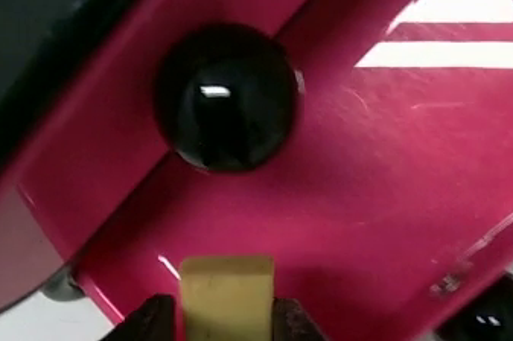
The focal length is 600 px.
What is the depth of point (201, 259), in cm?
14.2
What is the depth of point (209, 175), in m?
0.206
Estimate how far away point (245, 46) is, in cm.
11.1
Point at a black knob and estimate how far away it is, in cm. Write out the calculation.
Position in the image: (227, 84)
Opposite edges: (226, 25), (226, 171)
Apparent size = 171 − 25 = 146 px
Physical size ≈ 2.8 cm
Distance = focal length × physical size / apparent size = 600 × 2.8 / 146 = 11.5 cm
